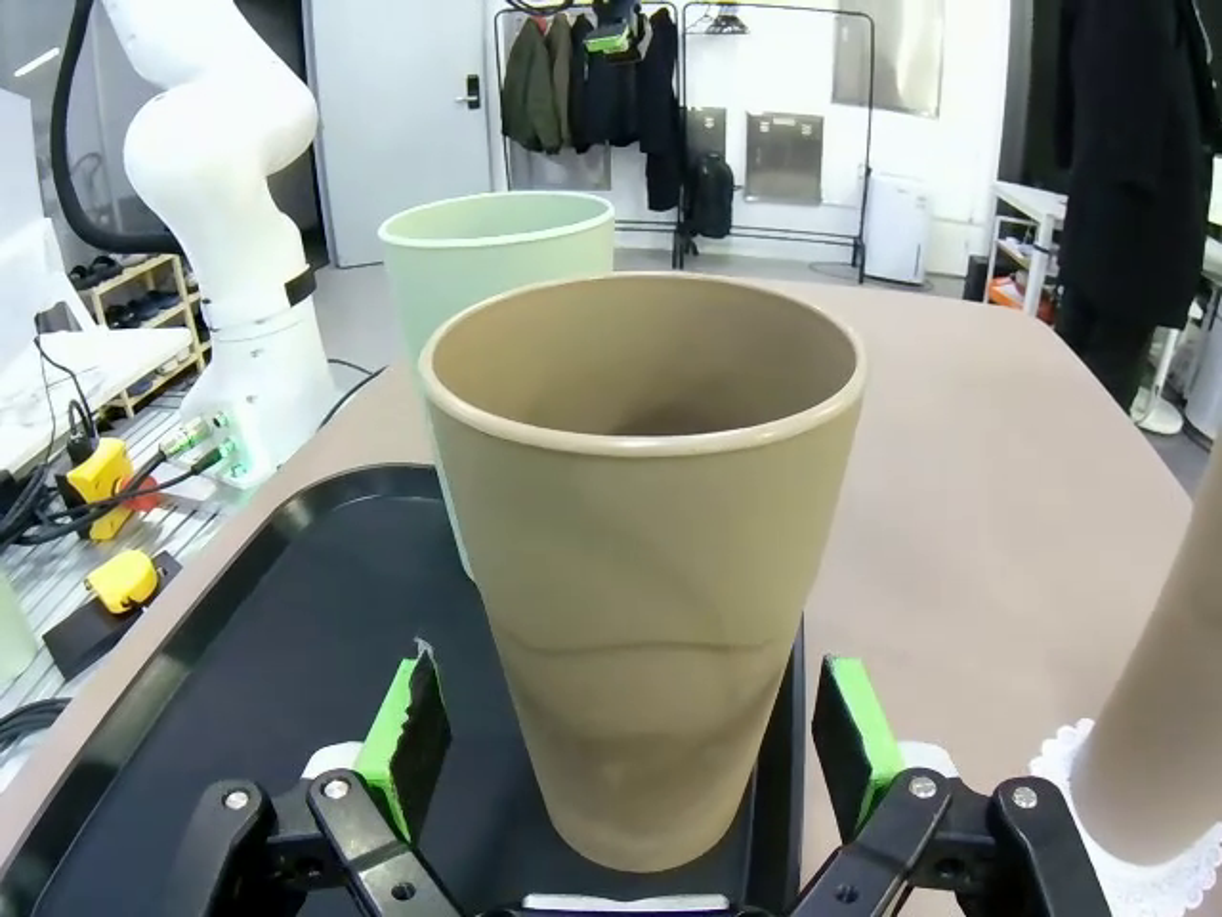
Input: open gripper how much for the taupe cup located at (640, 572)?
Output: Around 70 mm, I'd say.
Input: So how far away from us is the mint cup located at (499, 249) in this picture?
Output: The mint cup located at (499, 249) sits about 201 mm away.
